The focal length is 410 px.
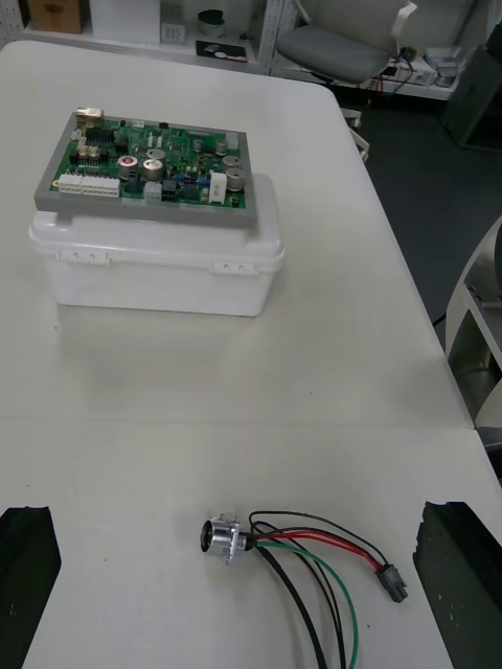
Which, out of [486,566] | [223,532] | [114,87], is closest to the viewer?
[486,566]

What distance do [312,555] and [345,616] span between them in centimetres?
5.0

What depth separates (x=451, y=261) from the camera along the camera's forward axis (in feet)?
5.828

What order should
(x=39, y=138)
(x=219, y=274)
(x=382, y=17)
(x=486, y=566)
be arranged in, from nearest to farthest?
(x=486, y=566), (x=219, y=274), (x=39, y=138), (x=382, y=17)

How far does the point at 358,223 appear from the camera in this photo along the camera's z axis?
0.666 meters

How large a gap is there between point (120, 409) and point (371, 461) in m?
0.253

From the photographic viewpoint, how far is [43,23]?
7.080 feet

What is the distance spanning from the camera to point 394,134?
247.3cm

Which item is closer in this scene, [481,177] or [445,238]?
[445,238]

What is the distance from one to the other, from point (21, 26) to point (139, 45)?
1.967 ft

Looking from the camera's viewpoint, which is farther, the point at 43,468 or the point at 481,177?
the point at 481,177

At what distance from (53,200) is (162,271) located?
11.6 centimetres

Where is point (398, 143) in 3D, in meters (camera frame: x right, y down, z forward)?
(0.894, -1.118, 2.402)

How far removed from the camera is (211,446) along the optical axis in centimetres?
39.0

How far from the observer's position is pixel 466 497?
0.400 m

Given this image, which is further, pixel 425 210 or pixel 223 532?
pixel 425 210

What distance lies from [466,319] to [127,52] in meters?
2.461

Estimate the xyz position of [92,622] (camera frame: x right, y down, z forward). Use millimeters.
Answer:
(-112, 210, 293)

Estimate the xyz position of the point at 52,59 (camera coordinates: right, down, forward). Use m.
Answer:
(-0.408, -0.576, 0.851)

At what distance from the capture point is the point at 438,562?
0.093 metres

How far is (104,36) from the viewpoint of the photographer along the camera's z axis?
2214mm

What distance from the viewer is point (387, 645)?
1.027 feet

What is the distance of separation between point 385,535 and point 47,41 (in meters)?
2.756
